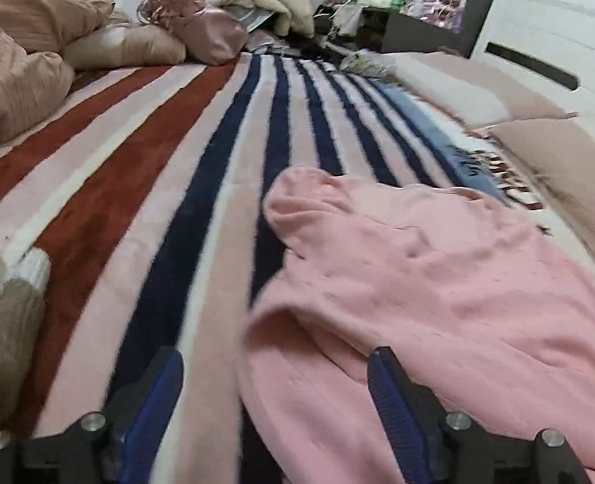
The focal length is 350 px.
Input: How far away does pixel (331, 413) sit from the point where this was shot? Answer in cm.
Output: Estimated at 14.6 centimeters.
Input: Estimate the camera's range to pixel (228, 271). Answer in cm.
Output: I'd estimate 23.9 centimeters.
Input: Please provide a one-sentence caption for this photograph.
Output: A crumpled pink piece of fabric lies on a striped blanket in front of an open gripper.
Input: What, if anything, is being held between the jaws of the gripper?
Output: Nothing is being held
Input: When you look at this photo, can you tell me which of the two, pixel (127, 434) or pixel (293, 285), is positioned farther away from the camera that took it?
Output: The farther one is pixel (293, 285).
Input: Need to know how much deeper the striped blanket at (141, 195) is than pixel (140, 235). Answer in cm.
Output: By about 4.3 centimeters.
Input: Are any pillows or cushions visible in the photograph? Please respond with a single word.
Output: Yes
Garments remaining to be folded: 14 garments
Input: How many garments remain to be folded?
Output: There are 14 garments remaining to be folded.
